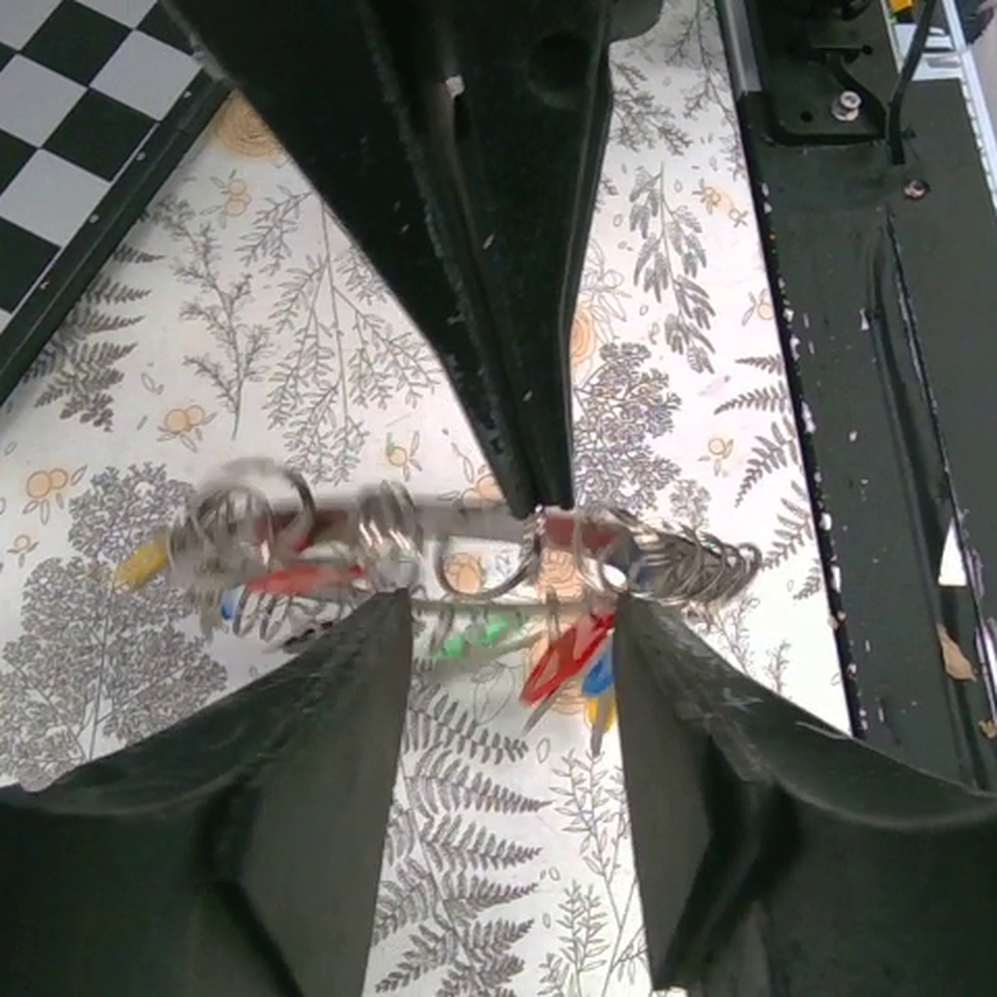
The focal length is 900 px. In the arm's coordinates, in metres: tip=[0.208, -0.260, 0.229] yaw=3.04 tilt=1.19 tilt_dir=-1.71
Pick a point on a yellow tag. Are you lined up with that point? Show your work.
Yellow tag: pixel (144, 561)
Spot straight below the gripper: (472, 725)
Gap right in the image ≈ -0.133 m
Gap up in the image ≈ 0.063 m
Image right, in the arm's axes = (cos(yaw), sin(yaw)) = (cos(3.04), sin(3.04)) = (-0.995, 0.101)
Image up, in the arm's axes = (-sin(yaw), cos(yaw)) = (-0.101, -0.995)
Move = gap right × image right + gap up × image up = -0.133 × (-0.995, 0.101) + 0.063 × (-0.101, -0.995) = (0.126, -0.076) m
Goal = tip + move = (0.208, -0.260) + (0.126, -0.076) = (0.334, -0.336) m
Length of the move = √(0.126² + (-0.076)²) = 0.147 m
Lined up (within 0.02 m)? 0.147 ≥ 0.02, so no
